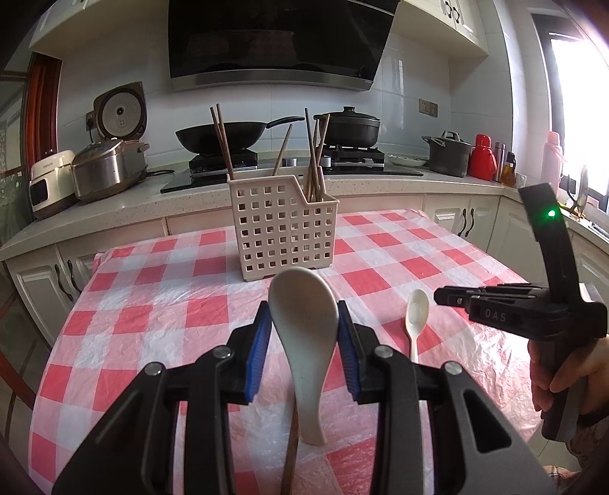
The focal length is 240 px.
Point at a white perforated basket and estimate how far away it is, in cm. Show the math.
Position in the image: (282, 231)
Edge pixels: (235, 227), (336, 212)
Span in pixels = √((336 − 235)² + (227 − 212)²) = 102 px
True span ≈ 14.0 cm
Distance = focal length × true span / span in pixels = 240 × 14.0 / 102 = 32.9 cm
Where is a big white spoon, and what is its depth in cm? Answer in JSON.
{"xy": [303, 306], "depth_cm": 11.2}
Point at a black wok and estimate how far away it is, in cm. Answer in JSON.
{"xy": [200, 139], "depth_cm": 58.7}
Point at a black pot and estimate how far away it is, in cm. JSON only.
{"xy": [349, 128], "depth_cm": 70.2}
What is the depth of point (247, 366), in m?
0.071
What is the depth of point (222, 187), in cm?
48.5
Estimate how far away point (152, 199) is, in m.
0.435
